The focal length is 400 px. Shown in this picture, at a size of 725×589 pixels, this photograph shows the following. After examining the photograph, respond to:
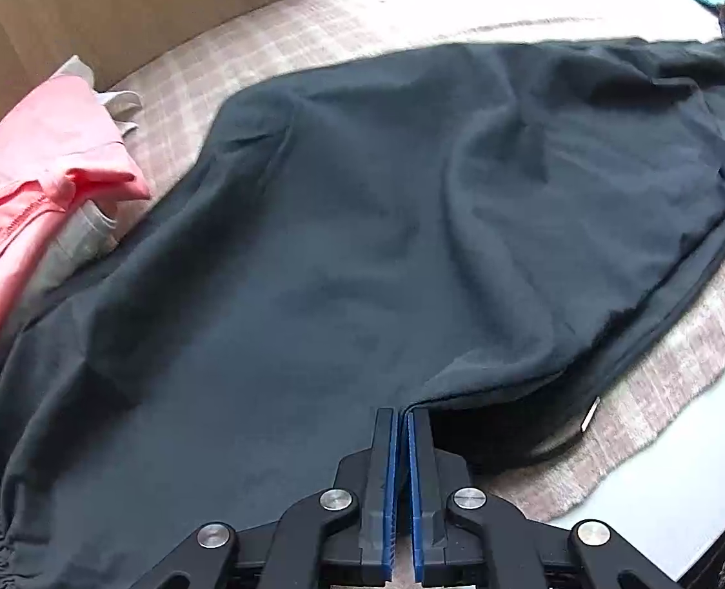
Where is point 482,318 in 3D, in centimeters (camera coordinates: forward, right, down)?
(15.7, 4.9, 1.0)

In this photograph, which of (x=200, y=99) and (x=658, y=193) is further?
(x=200, y=99)

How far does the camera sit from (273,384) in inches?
6.54

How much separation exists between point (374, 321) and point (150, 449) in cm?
12.6

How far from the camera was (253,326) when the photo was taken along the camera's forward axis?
0.584 feet

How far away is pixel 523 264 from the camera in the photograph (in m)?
0.17

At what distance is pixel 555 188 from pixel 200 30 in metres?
0.42

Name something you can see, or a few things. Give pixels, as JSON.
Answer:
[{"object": "folded pink garment", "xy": [9, 228]}]

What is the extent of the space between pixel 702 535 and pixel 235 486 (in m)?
0.23

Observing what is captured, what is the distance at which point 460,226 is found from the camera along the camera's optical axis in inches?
6.93

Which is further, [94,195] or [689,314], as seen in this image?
[94,195]

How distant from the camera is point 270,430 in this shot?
15.8 centimetres

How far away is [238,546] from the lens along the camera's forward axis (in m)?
0.06

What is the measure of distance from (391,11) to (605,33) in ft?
0.69

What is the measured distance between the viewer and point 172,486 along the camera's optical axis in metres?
0.15

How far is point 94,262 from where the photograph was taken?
8.57 inches

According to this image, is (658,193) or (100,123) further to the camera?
(100,123)

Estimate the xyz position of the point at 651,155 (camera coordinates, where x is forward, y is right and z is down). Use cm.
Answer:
(19.1, 17.9, -9.3)
